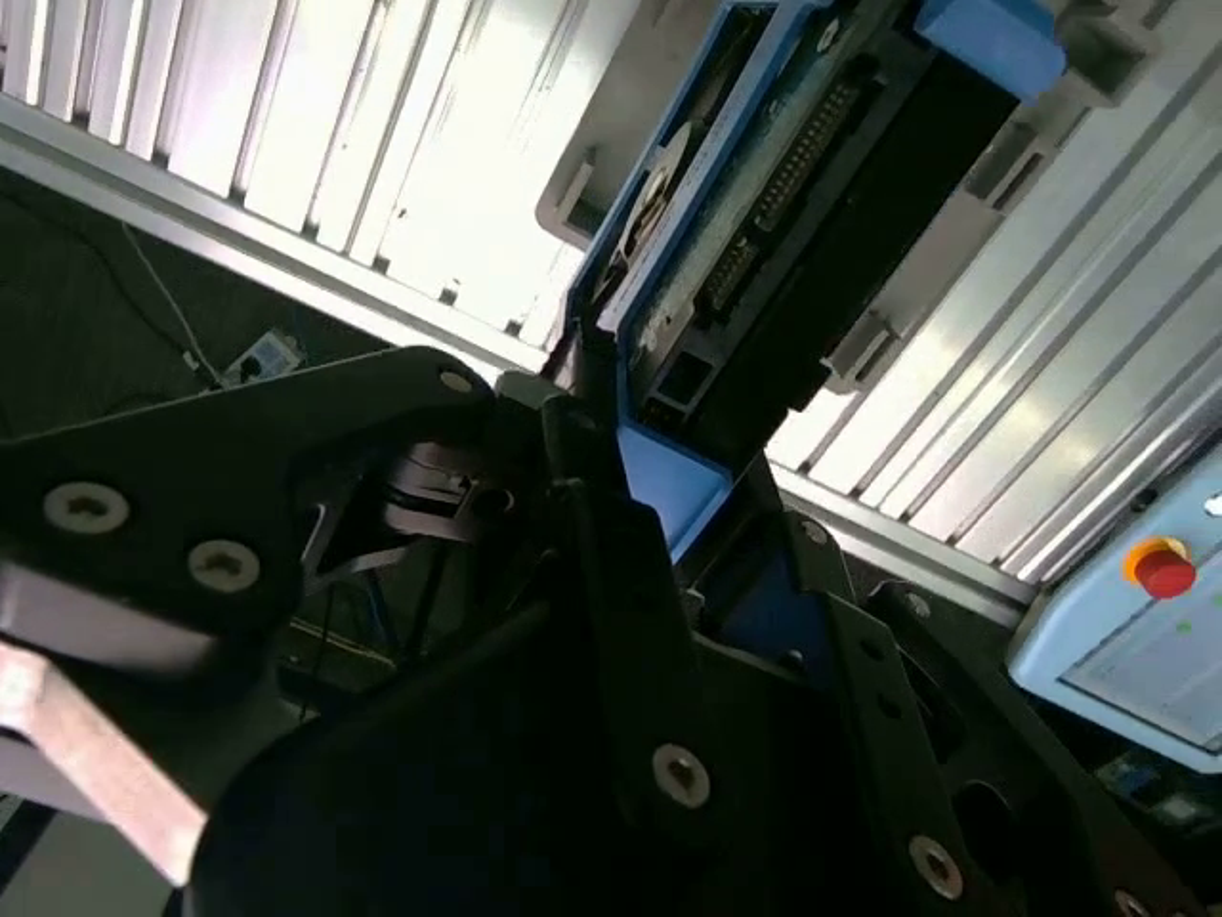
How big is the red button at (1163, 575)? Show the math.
Real size: about 2.8 cm
Edge pixels: (1147, 592), (1181, 558)
Size in pixels = sqrt((1181 - 1147)^2 + (592 - 558)^2) = 48 px
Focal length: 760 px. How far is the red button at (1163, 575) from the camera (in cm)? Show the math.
Depth = focal length * real size / size in pixels = 760 * 2.8 / 48 = 44.3 cm
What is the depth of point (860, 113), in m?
0.10
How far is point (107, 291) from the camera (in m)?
1.28
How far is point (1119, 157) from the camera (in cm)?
38.0
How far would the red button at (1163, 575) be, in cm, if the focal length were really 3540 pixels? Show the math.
Depth = focal length * real size / size in pixels = 3540 * 2.8 / 48 = 206.5 cm
